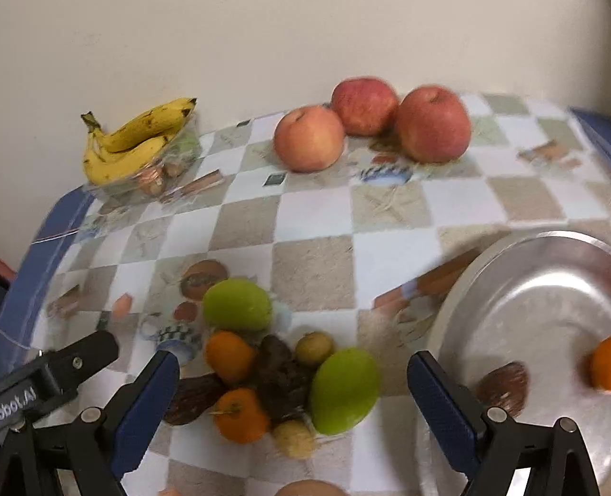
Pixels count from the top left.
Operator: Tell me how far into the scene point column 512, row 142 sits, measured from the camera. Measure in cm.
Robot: Around 25.7 centimeters.
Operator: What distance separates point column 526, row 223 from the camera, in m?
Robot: 0.184 meters from the camera.
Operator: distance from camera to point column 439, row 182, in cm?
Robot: That's 23.8 centimeters.
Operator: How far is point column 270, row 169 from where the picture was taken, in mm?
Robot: Estimated at 315 millimeters.
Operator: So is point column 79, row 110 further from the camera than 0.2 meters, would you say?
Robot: yes
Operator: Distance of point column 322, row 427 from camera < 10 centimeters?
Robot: no
